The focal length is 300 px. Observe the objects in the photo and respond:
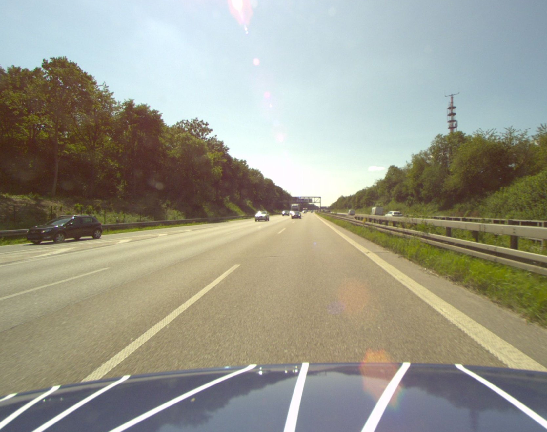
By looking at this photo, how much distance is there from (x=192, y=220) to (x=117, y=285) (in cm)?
3367

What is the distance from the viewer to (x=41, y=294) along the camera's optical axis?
22.9ft

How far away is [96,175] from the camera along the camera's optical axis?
45.9 meters

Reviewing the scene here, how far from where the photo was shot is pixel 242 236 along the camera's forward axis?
1980 cm

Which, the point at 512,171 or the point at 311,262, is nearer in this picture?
the point at 311,262

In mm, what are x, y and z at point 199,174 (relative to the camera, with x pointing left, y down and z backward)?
(15320, -8867, -66608)

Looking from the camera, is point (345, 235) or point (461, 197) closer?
point (345, 235)

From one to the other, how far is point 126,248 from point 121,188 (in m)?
40.1

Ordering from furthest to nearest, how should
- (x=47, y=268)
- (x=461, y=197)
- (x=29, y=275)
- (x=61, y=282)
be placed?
(x=461, y=197) → (x=47, y=268) → (x=29, y=275) → (x=61, y=282)

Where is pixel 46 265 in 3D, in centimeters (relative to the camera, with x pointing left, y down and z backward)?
(752, 168, -1098)

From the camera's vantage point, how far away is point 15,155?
42709mm

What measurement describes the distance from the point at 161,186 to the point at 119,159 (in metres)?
15.8

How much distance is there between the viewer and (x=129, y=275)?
28.4 feet

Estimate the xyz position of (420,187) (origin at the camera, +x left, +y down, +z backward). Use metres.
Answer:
(-39.09, -7.50, -74.51)

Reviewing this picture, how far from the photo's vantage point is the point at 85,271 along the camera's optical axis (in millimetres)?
9484

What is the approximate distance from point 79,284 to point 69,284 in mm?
390

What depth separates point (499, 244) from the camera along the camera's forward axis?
658 centimetres

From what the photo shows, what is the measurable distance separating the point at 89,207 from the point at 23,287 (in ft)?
88.1

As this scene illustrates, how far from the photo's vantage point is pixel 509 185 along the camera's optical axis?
42201 mm

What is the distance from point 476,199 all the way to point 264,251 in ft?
168

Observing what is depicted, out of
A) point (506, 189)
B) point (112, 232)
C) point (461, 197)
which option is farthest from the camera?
point (461, 197)

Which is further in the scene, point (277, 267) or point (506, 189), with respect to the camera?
point (506, 189)

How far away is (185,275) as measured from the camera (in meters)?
8.29
